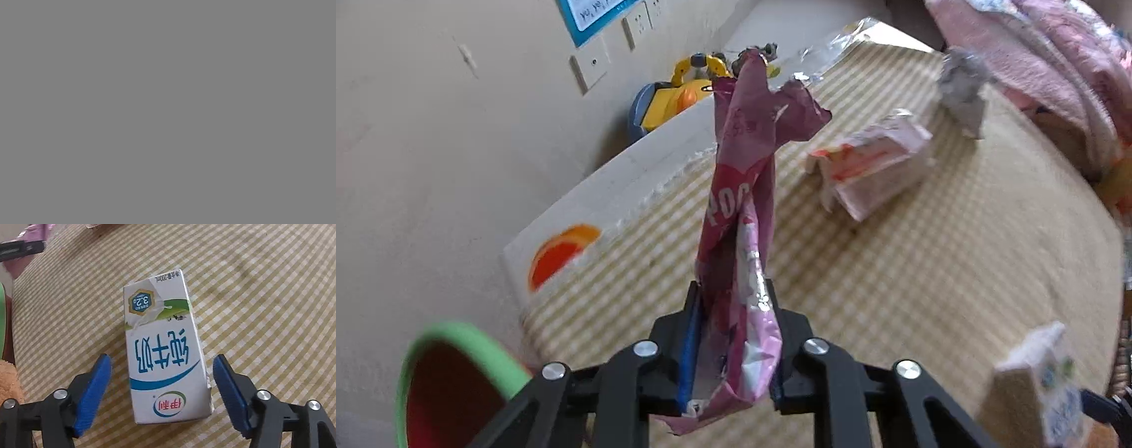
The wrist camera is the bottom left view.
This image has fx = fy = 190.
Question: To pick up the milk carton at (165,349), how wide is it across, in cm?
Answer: Side to side, the width of the milk carton at (165,349) is about 4.9 cm.

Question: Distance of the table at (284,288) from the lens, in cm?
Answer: The estimated depth of the table at (284,288) from the camera is 15.5 cm.

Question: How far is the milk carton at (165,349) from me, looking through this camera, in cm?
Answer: The milk carton at (165,349) sits 11.7 cm from the camera.

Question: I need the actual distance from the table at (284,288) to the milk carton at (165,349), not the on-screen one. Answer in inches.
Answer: A straight line from the table at (284,288) to the milk carton at (165,349) would be 5.2 in long.

